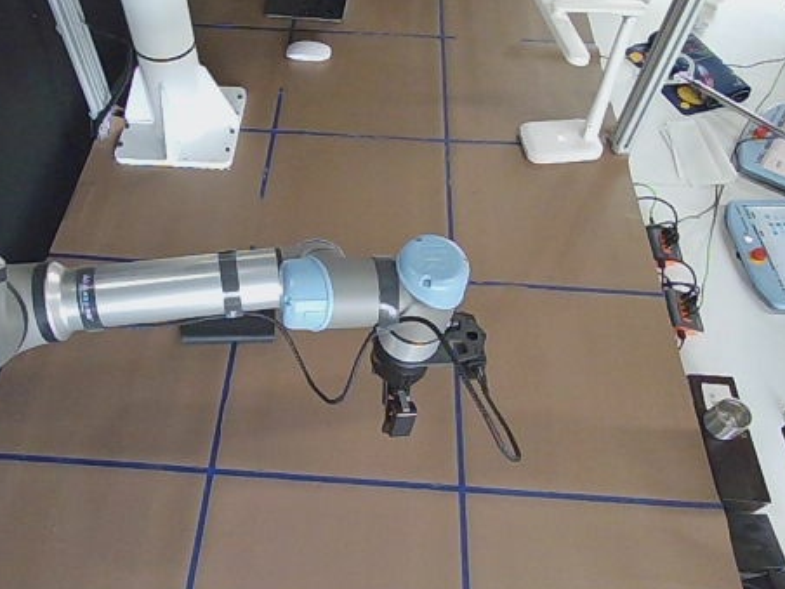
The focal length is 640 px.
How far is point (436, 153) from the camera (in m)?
1.443
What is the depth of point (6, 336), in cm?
63.6
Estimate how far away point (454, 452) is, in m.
1.040
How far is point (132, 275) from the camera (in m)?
0.745
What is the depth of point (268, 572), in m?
0.935
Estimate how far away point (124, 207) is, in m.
1.346
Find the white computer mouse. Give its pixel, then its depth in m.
(308, 51), 1.630 m
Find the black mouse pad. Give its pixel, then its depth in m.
(224, 329), 1.151 m
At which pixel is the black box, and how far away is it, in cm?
(735, 464), 106.9 cm
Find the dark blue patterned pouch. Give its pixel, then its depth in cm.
(692, 61), 175.9 cm
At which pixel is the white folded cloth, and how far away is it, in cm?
(693, 152), 158.4 cm
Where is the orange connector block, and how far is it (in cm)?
(679, 291), 129.8 cm
